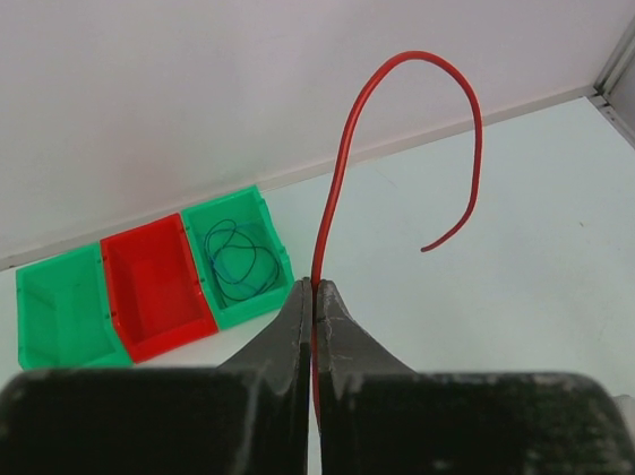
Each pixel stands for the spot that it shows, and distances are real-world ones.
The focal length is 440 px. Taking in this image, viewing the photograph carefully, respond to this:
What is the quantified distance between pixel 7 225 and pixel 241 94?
0.427 m

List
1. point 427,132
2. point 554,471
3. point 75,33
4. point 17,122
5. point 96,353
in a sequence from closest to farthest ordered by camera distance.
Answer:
point 554,471 < point 75,33 < point 17,122 < point 96,353 < point 427,132

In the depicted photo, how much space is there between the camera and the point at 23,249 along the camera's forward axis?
2.446ft

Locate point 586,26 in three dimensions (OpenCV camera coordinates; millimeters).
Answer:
(442, -347, 711)

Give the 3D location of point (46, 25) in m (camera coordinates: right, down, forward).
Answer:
(-0.287, -0.225, 0.465)

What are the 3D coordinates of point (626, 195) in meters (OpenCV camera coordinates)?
(0.504, -0.069, 0.709)

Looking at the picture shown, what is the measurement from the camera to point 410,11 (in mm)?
588

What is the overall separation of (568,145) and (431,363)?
471 millimetres

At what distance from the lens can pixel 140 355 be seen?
1.961 ft

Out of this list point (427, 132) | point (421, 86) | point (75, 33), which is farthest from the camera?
point (427, 132)

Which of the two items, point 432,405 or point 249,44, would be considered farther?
point 249,44

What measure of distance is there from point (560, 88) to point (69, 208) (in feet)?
2.950

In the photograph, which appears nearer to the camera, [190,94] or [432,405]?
[432,405]

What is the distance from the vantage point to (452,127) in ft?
2.641

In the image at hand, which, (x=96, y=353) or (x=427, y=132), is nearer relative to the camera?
(x=96, y=353)

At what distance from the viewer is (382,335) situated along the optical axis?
2.046ft

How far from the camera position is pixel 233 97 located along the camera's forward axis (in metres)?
0.618

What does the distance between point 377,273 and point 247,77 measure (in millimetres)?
337

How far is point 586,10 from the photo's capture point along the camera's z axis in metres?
0.683

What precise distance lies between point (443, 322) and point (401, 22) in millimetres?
421

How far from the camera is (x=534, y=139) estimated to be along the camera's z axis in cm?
77.8

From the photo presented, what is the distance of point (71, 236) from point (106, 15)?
0.416 meters

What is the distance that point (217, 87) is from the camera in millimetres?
596
